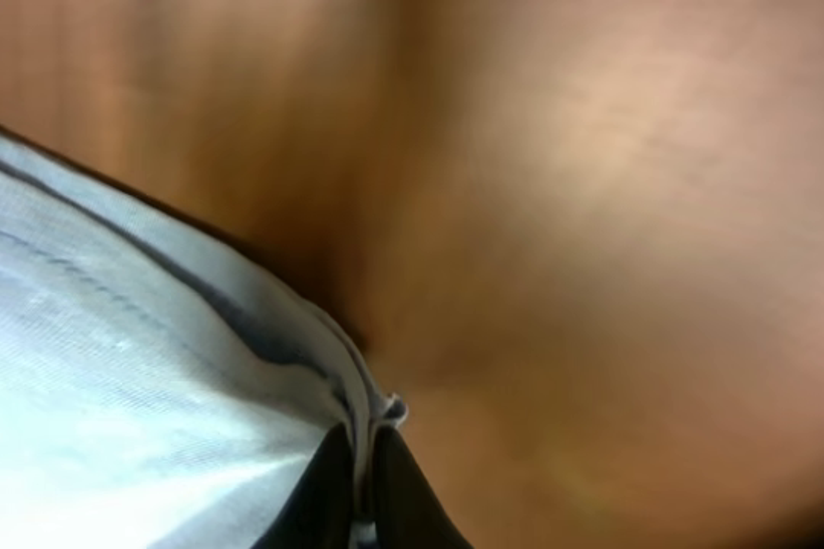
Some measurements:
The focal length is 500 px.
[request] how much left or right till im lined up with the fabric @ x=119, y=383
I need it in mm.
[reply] left 52 mm
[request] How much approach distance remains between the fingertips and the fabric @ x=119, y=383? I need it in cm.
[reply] approx. 1.4 cm
